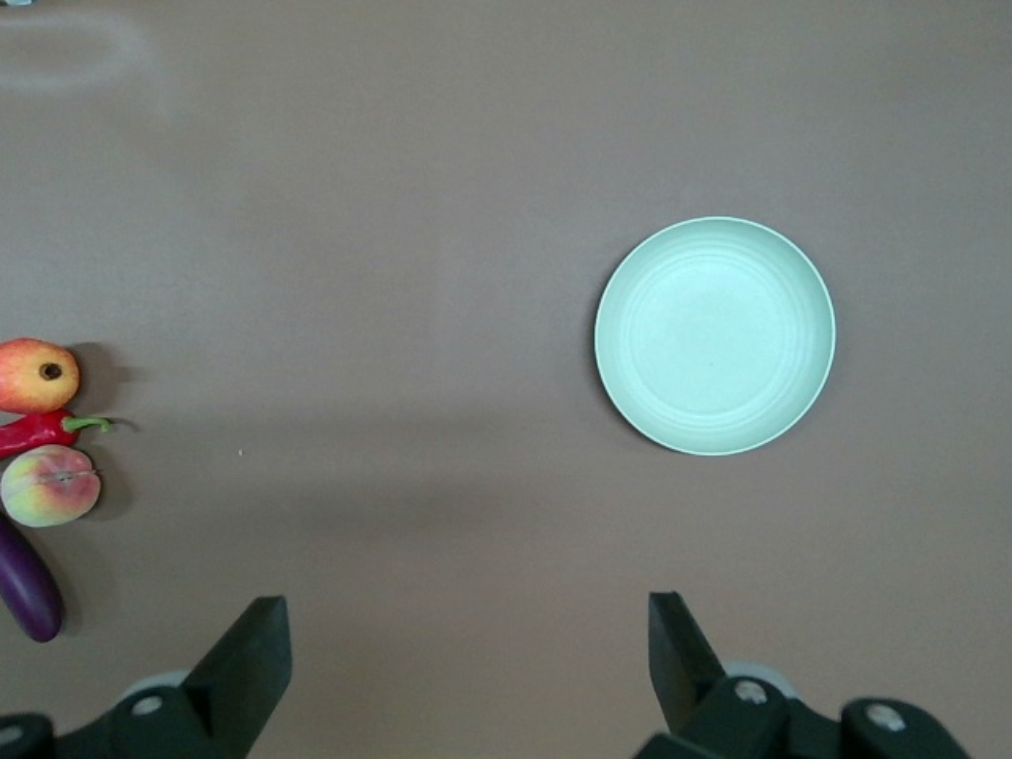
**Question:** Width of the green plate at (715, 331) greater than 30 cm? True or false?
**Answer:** False

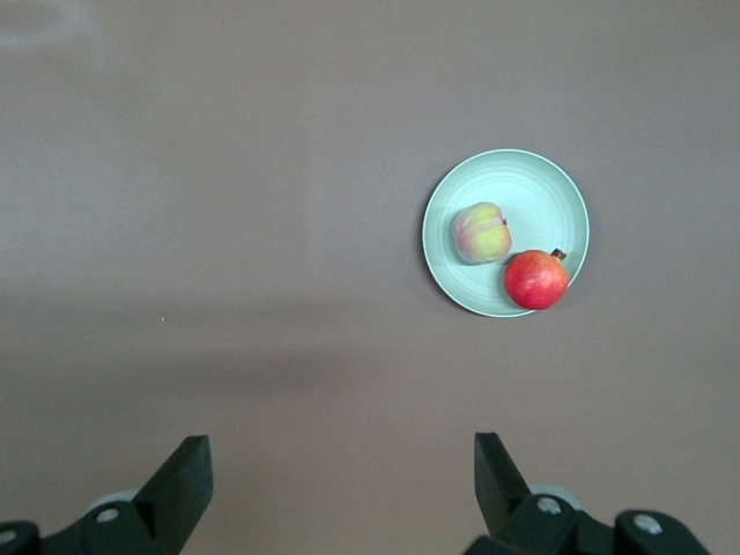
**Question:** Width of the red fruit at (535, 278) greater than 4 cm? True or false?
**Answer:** True

